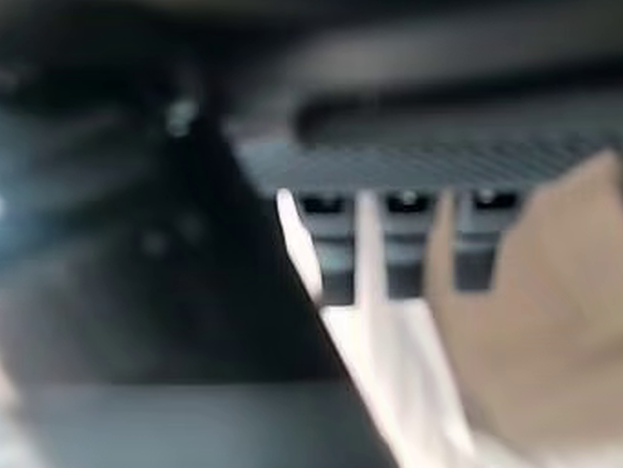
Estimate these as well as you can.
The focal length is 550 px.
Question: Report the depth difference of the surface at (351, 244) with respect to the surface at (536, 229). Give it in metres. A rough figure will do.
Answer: -0.62 m.

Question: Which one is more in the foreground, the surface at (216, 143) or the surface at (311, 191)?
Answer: The surface at (216, 143).

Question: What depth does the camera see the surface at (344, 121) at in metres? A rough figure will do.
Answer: 0.06 m.

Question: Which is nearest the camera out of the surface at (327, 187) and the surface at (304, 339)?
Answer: The surface at (304, 339).

